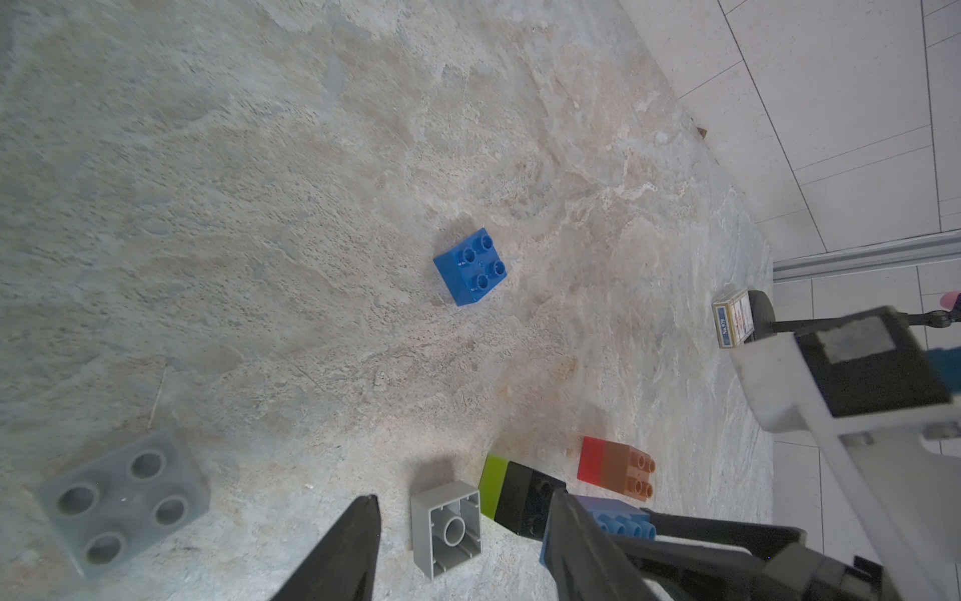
The blue brick less wide than 23 millimeters? Write 1 for yes and 0 for no.
0

which is nearer, the small box or the blue brick
blue brick

